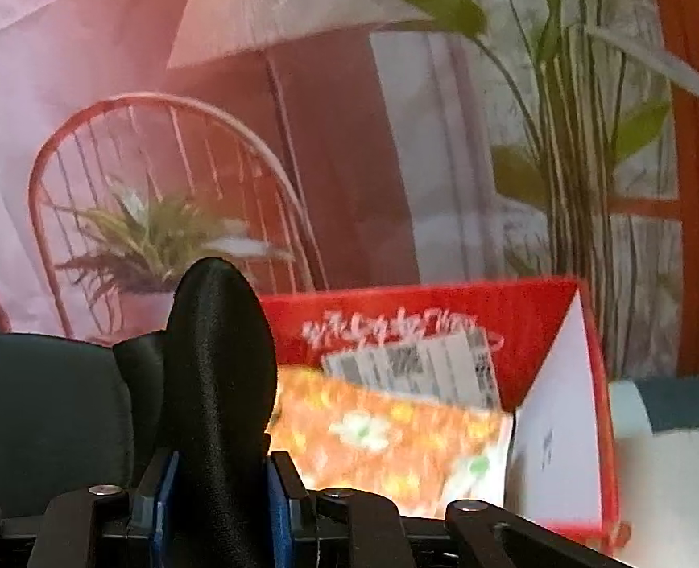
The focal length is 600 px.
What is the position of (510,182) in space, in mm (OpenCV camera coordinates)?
(163, -102, 584)

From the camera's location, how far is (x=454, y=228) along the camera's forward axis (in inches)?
24.46

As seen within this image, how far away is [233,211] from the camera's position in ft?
2.24

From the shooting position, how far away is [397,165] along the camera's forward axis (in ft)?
2.00

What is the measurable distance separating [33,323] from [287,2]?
0.64 meters

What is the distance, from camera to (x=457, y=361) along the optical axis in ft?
1.45

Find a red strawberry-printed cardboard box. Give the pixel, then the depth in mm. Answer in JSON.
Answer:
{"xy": [585, 405], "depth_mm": 292}

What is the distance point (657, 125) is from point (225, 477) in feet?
1.79

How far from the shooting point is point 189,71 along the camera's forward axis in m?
0.62

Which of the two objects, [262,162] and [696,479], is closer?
[696,479]

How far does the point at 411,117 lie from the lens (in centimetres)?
58.4

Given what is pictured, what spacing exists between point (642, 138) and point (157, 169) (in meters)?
0.54

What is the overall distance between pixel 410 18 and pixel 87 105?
1.326 ft

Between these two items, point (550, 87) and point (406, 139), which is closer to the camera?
point (550, 87)

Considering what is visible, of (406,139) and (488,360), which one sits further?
(406,139)

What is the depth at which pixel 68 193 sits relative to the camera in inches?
28.93

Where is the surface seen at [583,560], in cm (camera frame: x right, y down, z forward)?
(3.4, 3.7, 7.3)

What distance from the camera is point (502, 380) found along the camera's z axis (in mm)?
439
